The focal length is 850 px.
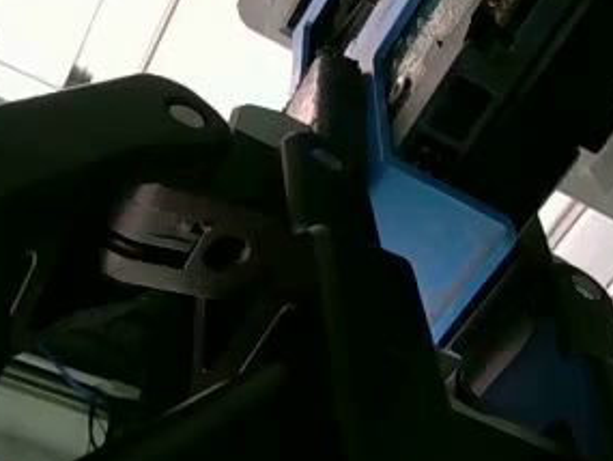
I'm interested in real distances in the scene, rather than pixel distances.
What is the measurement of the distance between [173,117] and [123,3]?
212 mm

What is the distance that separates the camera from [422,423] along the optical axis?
7.7cm

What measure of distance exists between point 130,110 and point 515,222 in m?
0.06

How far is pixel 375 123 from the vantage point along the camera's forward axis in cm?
13.6

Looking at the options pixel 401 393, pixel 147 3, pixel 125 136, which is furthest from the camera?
pixel 147 3

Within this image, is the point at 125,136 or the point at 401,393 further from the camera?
the point at 125,136

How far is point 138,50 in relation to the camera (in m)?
0.31

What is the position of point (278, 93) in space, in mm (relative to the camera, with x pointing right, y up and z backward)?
(-10, 52, -321)

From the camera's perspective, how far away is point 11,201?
8.6cm

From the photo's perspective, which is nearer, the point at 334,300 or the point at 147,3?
the point at 334,300

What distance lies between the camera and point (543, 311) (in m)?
0.12

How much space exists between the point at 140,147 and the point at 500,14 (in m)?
0.06

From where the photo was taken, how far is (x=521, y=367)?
118 millimetres

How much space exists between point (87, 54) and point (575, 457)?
264 millimetres

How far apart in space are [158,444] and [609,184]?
10.62 inches

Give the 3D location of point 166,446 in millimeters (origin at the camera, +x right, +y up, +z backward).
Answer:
(-12, -18, -73)

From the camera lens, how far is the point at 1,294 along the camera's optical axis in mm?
75

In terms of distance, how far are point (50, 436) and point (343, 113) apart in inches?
51.96

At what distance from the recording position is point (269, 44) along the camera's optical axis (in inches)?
12.22

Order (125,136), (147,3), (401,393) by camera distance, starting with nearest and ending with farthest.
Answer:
(401,393), (125,136), (147,3)

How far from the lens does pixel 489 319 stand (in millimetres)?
134

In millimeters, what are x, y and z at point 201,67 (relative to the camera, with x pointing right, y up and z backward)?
(-39, 60, -316)
